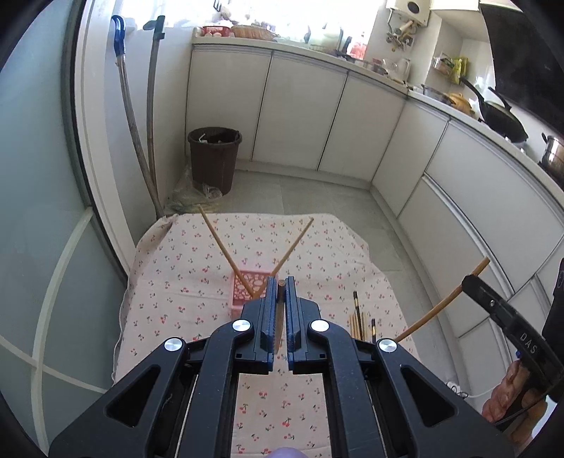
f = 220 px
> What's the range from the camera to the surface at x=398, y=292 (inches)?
33.0 in
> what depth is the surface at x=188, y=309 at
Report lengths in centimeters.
36.9 cm
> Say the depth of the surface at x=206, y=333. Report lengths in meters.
0.343 m
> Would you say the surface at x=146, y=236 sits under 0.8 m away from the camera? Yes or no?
Yes
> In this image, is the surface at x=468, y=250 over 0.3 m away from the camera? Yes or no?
Yes
